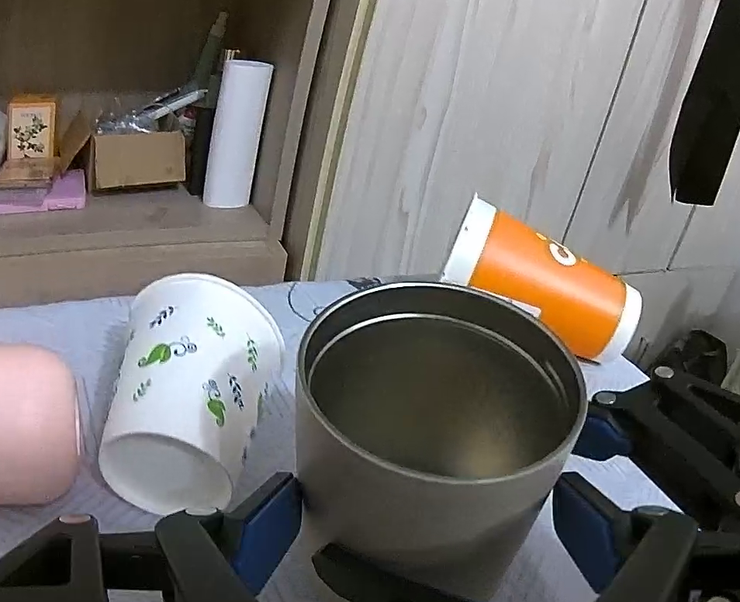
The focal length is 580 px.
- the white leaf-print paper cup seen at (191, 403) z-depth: 19.2 centimeters
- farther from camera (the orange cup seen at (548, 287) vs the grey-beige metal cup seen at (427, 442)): The orange cup
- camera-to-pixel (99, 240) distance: 56.6 centimeters
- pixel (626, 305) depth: 36.6 centimeters
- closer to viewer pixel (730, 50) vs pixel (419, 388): Pixel (419, 388)
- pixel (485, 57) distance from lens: 60.0 centimeters
